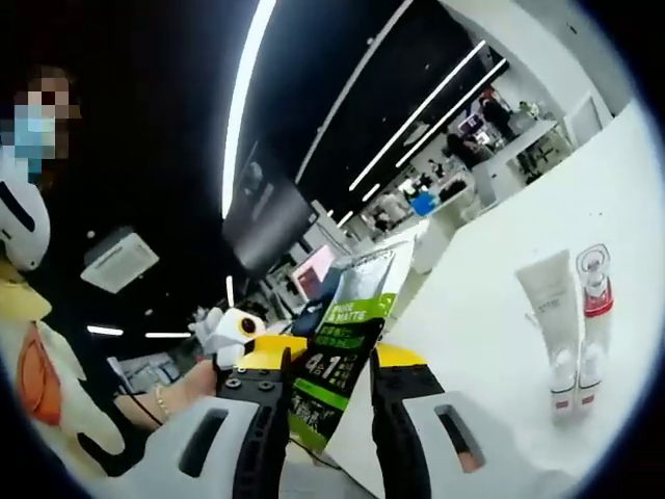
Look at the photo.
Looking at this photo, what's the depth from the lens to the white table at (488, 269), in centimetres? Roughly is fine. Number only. 52
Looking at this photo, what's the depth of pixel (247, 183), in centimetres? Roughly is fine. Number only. 78
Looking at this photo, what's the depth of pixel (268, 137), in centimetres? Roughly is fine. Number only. 252
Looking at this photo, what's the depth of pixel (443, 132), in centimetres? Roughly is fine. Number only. 401
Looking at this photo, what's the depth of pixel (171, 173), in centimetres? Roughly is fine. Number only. 181
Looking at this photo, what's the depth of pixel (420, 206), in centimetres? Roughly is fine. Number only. 272
